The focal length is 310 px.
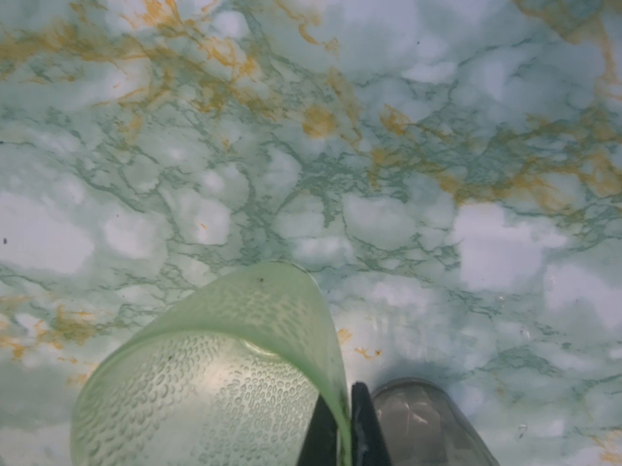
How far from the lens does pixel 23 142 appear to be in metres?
0.16

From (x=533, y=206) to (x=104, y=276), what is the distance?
21.6cm

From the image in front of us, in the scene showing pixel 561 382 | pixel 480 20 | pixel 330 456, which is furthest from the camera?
pixel 561 382

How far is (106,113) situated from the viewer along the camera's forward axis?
5.97 inches

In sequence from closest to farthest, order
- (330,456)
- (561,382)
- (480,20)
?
(330,456) < (480,20) < (561,382)

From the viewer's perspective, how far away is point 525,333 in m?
0.15

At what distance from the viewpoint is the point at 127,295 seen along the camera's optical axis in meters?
0.17

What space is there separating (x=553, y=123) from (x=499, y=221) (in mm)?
48

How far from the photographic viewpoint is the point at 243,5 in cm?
13.9

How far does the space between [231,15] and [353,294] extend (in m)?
0.13

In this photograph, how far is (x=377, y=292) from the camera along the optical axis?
6.17 inches

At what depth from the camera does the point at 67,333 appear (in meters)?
0.17

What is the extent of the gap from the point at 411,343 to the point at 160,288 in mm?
132

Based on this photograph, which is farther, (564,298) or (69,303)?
(69,303)

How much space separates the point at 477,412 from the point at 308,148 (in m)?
0.16

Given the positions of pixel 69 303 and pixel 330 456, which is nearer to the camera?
pixel 330 456

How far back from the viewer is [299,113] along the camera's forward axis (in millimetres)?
145

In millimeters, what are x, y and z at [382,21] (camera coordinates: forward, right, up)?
(135, 32, 88)

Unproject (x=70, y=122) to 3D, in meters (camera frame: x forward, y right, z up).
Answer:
(0.154, -0.113, 0.049)

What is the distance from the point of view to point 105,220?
16.1 cm

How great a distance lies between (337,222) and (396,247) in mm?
31

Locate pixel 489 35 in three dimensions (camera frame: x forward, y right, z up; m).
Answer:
(0.132, 0.080, 0.082)
